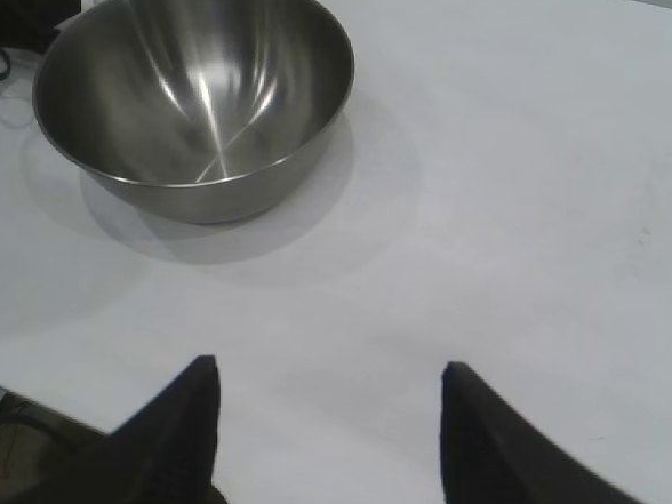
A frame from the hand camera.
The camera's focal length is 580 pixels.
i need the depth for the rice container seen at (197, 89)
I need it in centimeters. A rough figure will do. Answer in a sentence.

Looking through the camera, the rice container seen at (197, 89) is about 38 cm away.

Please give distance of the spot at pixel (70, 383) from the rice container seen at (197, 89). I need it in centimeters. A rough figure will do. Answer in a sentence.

From the spot at pixel (70, 383) to the rice container seen at (197, 89) it is 20 cm.

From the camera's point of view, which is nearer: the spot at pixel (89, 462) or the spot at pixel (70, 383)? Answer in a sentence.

In the depth comparison of the spot at pixel (89, 462) and the spot at pixel (70, 383), the closer one is the spot at pixel (89, 462).

